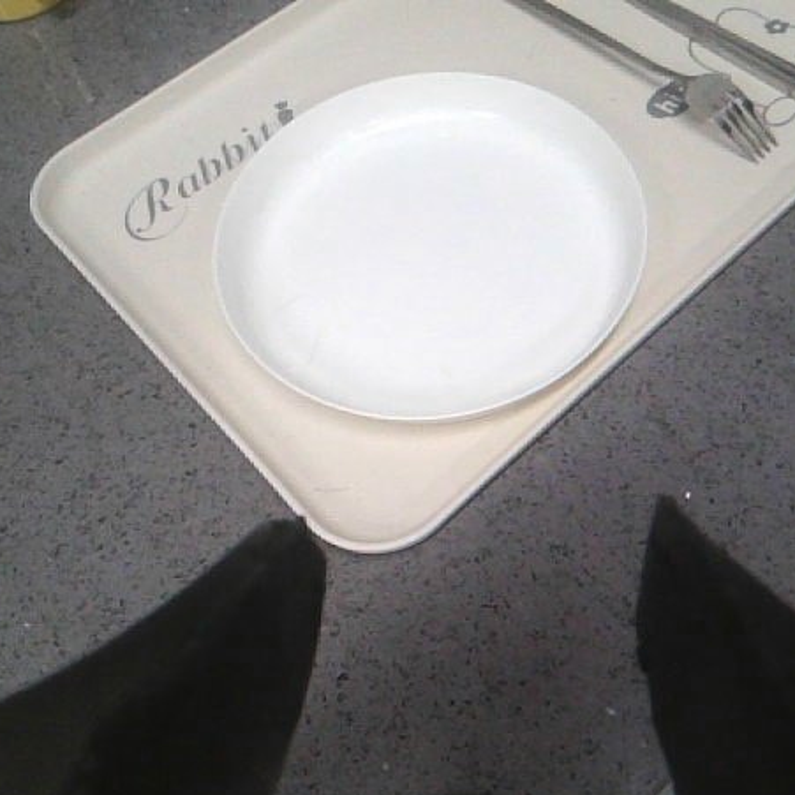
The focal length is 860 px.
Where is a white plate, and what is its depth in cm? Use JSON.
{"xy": [430, 242], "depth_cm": 38.5}
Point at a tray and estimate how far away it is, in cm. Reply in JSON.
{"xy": [129, 198], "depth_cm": 41.3}
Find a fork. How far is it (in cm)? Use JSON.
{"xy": [713, 97], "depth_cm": 41.8}
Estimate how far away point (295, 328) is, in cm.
36.8
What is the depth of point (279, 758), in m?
0.103
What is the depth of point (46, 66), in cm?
46.7
